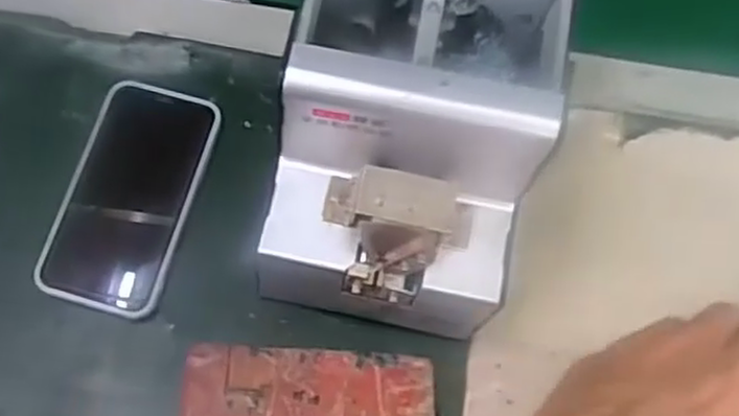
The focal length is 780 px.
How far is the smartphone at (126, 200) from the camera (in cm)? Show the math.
Opposite edges: (164, 88), (87, 306)
Actual size across the line of sight ≈ 14.1 cm
Size in pixels = √((164 - 87)² + (306 - 88)²) = 231 px
Depth = focal length × actual size / size in pixels = 780 × 14.1 / 231 = 47.6 cm
